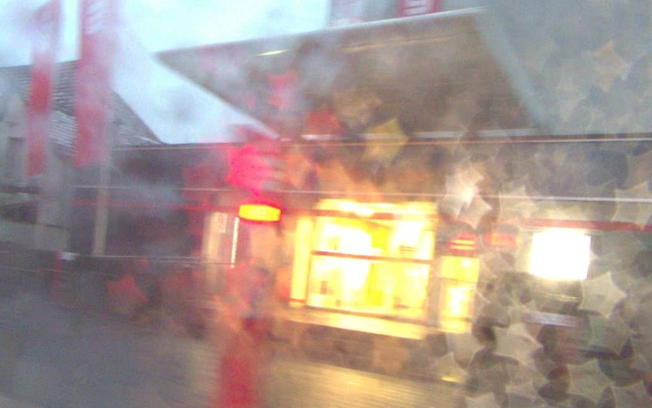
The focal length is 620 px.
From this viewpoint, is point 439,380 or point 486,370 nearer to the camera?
point 439,380

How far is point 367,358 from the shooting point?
362 inches

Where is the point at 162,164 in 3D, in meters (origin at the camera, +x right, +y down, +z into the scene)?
(-4.23, -0.95, 16.15)

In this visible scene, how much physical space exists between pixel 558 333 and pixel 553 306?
1.26 ft

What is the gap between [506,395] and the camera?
7971 mm

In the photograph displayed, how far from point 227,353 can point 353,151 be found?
827 centimetres

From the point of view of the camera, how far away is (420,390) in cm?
784

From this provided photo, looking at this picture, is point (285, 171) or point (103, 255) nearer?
point (285, 171)

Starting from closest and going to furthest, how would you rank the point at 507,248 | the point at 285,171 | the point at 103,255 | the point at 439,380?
the point at 285,171 → the point at 439,380 → the point at 507,248 → the point at 103,255

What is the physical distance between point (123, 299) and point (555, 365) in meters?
8.12

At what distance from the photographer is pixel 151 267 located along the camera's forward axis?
11809mm

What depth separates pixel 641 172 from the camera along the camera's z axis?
10.6 m

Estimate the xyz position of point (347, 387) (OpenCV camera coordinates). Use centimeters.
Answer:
(26, 220, 754)

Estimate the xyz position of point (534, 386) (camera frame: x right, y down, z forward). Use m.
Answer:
(2.94, 2.47, 8.49)

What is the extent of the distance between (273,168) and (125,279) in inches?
280

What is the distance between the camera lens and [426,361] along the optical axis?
9415 millimetres

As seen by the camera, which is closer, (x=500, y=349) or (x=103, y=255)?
(x=500, y=349)

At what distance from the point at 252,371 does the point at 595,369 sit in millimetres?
6003

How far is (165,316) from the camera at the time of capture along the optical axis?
11470 millimetres

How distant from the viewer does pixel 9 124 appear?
24745 millimetres

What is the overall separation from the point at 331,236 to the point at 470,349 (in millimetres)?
3783

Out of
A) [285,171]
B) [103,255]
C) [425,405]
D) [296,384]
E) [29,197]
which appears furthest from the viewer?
[29,197]

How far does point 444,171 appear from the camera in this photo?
12.3m
